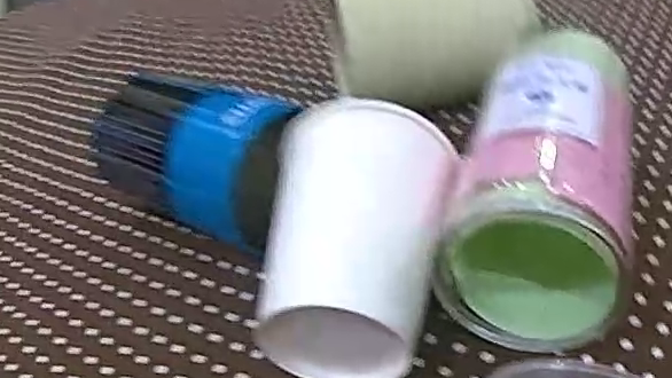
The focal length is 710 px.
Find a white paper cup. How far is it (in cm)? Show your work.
Position in the image: (365, 168)
Endpoints: (272, 225), (434, 261)
Apparent size = √((434 − 272)² + (261 − 225)²) = 166 px
Real size ≈ 5.7 cm
Distance from the camera = focal length × real size / apparent size = 710 × 5.7 / 166 = 24.4 cm
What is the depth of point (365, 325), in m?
0.223
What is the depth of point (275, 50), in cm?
46.8
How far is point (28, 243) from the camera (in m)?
0.337
